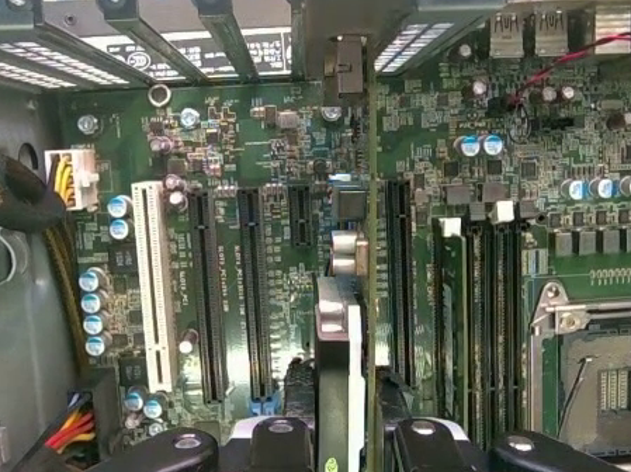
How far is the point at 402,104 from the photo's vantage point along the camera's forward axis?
0.749 feet

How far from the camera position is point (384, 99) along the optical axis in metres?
0.23

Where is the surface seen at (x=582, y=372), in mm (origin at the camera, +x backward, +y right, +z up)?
(-247, 118, -61)

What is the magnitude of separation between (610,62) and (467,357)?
0.13m

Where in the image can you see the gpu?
[343, 349]

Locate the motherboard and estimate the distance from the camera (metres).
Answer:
(540,151), 0.233 metres

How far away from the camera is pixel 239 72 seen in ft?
0.67

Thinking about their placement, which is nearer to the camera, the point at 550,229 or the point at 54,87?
the point at 54,87

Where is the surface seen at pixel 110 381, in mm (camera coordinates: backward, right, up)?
(-230, -85, -60)

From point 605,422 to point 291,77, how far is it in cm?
20.6

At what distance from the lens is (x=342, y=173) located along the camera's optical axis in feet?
0.76

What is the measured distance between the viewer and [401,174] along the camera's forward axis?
233 millimetres

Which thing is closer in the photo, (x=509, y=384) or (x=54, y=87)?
(x=54, y=87)

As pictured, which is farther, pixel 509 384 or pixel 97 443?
pixel 509 384

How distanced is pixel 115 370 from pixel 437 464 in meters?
0.18

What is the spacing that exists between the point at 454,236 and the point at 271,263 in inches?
3.00

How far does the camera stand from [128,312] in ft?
0.77

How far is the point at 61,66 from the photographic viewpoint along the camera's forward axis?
0.546 feet

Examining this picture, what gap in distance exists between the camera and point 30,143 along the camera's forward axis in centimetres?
21.2
